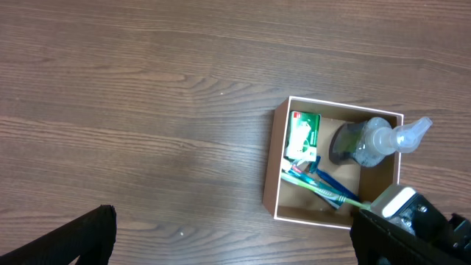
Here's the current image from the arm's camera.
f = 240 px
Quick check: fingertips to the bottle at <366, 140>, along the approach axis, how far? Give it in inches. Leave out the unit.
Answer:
9.6
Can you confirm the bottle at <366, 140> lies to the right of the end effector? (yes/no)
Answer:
Yes.
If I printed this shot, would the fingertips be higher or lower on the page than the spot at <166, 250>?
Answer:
Higher.
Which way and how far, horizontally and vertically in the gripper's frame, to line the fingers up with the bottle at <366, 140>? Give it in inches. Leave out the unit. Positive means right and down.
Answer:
[7.6, 3.7]
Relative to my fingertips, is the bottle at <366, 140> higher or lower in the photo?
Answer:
Higher.
